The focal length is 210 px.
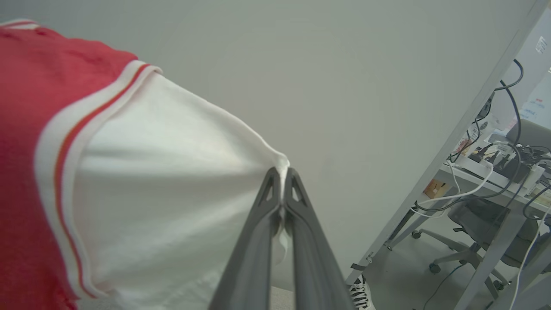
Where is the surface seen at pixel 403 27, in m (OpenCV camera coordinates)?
(0.216, -0.212, 0.345)

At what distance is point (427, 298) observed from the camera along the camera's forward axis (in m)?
1.13

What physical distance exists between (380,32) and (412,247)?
1.70 meters

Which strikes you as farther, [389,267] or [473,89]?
[389,267]

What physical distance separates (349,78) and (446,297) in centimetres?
150.1

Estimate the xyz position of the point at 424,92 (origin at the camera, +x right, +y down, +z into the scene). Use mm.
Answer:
(262, -107, 363)

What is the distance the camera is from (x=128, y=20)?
0.44 meters

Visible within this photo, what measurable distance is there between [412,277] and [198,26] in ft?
5.36

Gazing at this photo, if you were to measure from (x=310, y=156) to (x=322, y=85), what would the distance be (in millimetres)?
146

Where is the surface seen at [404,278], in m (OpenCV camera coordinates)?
(0.765, 0.732, 1.217)

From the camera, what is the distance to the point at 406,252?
4.772ft

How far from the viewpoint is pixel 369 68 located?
0.38m

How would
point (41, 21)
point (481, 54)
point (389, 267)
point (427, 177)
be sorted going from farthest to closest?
point (389, 267)
point (41, 21)
point (427, 177)
point (481, 54)

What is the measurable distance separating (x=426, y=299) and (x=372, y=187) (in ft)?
3.85

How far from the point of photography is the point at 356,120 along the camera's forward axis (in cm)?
41.0

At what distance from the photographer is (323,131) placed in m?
0.43

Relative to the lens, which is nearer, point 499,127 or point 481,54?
point 481,54

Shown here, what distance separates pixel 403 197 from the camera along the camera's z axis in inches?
16.99

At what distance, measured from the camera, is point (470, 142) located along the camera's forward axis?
1.827 ft

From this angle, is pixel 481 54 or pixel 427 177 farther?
pixel 427 177

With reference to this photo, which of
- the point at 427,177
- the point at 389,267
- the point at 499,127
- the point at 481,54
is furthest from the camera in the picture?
the point at 389,267

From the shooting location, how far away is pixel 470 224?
1247mm

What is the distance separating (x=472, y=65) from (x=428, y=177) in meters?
0.21
